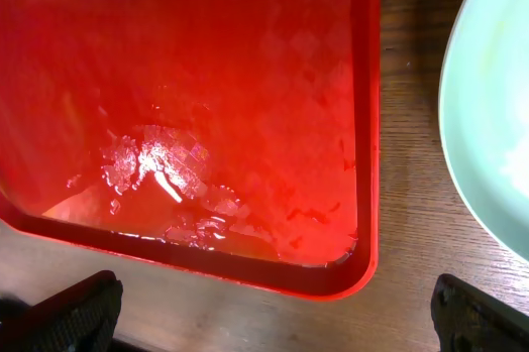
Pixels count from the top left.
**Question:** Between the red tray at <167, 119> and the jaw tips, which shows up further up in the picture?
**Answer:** the red tray at <167, 119>

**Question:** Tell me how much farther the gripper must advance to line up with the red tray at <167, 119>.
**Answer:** 14.2 cm

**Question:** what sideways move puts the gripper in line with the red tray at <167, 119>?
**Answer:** left by 7.3 cm

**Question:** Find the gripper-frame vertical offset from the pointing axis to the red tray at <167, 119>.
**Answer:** up by 1.0 cm

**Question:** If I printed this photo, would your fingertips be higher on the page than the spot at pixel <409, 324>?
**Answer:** yes

